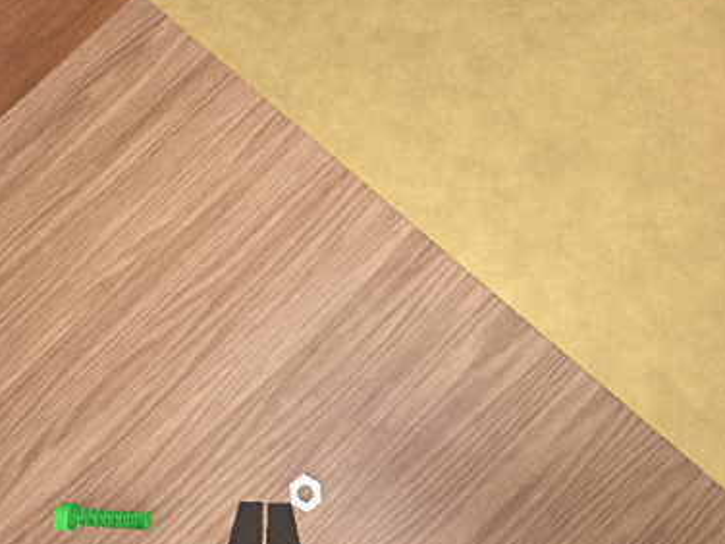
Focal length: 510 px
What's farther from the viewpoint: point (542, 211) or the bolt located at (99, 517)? point (542, 211)
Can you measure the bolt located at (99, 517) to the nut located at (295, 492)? 5.7 inches
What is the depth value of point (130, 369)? 15.2 inches
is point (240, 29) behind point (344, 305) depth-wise yes
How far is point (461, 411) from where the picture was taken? 14.8 inches
